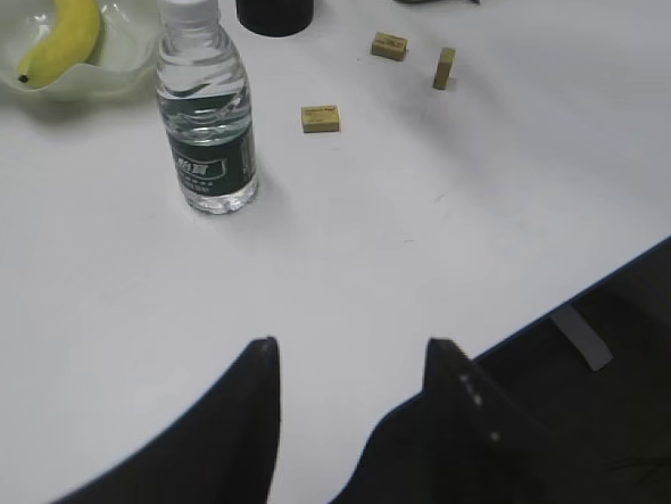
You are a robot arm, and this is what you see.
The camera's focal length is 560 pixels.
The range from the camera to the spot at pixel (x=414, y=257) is 0.418 m.
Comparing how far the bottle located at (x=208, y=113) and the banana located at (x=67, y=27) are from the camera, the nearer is the bottle.
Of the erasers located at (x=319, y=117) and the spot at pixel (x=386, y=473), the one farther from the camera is the erasers located at (x=319, y=117).
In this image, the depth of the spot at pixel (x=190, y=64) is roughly 0.320 m.
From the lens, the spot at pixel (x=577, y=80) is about 0.542 m away.
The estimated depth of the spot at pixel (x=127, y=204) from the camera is 0.426 m.
